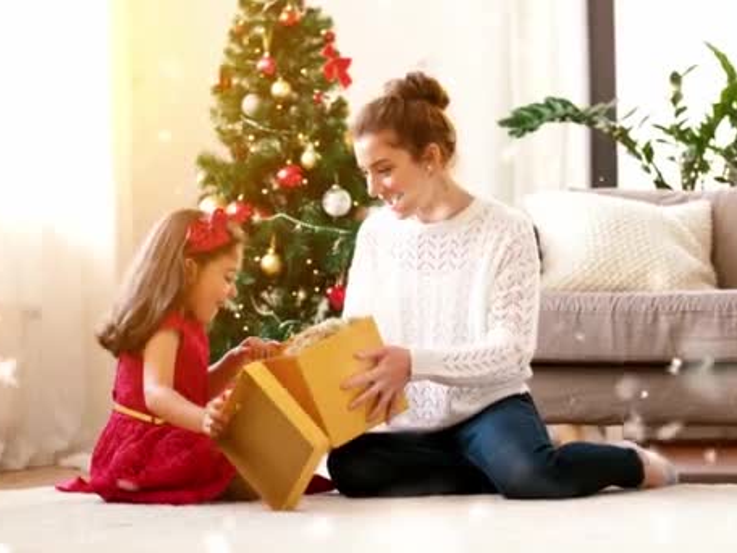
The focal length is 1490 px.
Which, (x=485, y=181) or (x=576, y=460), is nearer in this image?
(x=576, y=460)

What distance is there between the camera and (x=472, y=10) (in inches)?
193

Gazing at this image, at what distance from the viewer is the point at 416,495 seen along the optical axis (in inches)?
90.4

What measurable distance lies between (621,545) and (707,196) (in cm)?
248

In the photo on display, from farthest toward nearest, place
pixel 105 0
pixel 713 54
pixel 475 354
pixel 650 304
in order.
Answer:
pixel 713 54 > pixel 105 0 > pixel 650 304 > pixel 475 354

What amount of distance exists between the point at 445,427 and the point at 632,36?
9.65 feet

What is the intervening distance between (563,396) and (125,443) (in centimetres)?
133

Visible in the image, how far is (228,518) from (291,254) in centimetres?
192

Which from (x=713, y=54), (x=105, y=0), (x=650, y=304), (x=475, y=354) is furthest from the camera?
(x=713, y=54)

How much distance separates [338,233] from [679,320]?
97 cm

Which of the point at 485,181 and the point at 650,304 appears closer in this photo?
the point at 650,304

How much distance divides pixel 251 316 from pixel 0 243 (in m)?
0.66

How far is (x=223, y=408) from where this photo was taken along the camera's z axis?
6.77 ft

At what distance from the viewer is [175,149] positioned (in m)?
4.50

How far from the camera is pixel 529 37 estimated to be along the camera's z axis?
4864 millimetres

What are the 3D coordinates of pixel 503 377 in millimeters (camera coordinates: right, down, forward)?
(200, 150, 2215)

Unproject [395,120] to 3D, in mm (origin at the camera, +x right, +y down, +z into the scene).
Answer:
(40, -233, 2229)

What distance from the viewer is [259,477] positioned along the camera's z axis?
2.07 metres

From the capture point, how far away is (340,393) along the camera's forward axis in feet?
6.61

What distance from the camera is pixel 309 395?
201 cm

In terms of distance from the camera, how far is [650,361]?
10.7ft

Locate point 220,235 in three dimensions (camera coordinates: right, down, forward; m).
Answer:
(-0.23, -0.06, 2.29)

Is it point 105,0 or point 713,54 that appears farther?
point 713,54
